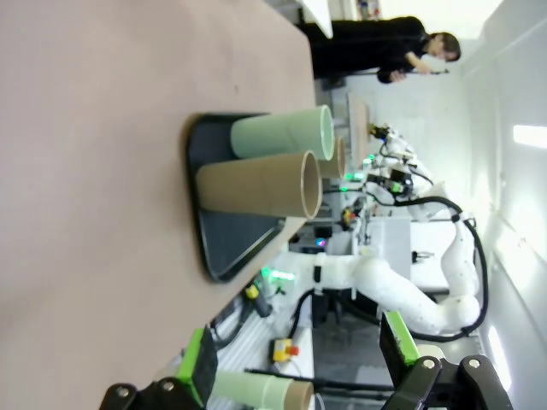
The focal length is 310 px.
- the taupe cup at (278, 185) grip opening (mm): 71
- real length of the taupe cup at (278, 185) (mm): 169
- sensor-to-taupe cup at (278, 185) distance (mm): 364
